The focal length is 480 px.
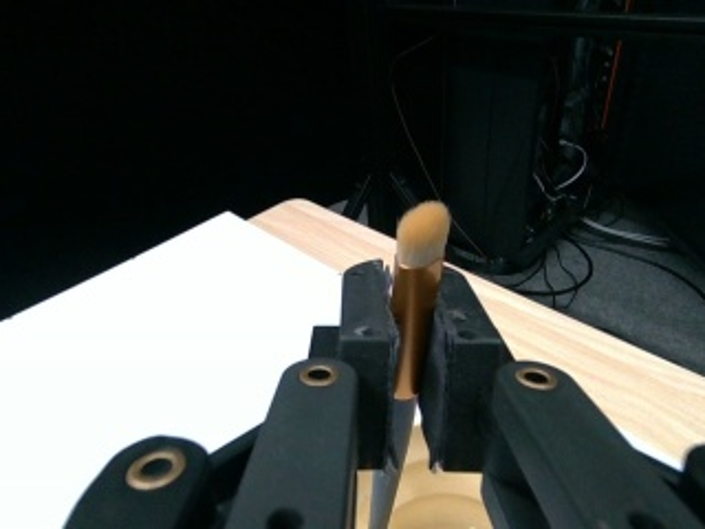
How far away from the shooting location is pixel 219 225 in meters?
0.542

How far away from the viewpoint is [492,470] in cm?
7.2

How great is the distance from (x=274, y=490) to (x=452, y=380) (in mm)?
36

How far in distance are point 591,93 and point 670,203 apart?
399mm

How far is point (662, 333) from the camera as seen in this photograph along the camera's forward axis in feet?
4.007

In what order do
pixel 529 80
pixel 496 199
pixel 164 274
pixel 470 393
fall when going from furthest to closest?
pixel 496 199 > pixel 529 80 > pixel 164 274 > pixel 470 393

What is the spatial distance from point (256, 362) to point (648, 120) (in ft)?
4.701

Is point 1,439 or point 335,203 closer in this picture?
point 1,439

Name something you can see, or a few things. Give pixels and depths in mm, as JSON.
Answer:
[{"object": "dark box", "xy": [501, 142], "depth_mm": 1266}]

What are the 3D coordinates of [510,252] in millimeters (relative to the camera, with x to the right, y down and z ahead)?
(469, -36, 1422)

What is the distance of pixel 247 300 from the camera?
0.431 meters

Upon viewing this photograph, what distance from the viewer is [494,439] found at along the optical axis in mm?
71

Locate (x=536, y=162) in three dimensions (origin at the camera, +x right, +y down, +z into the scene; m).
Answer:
(0.503, -0.280, 1.306)

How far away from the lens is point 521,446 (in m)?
0.060

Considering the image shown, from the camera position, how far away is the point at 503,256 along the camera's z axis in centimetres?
144.6

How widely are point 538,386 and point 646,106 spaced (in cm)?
158.9

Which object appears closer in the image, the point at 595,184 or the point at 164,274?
the point at 164,274

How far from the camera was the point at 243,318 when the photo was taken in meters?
0.412
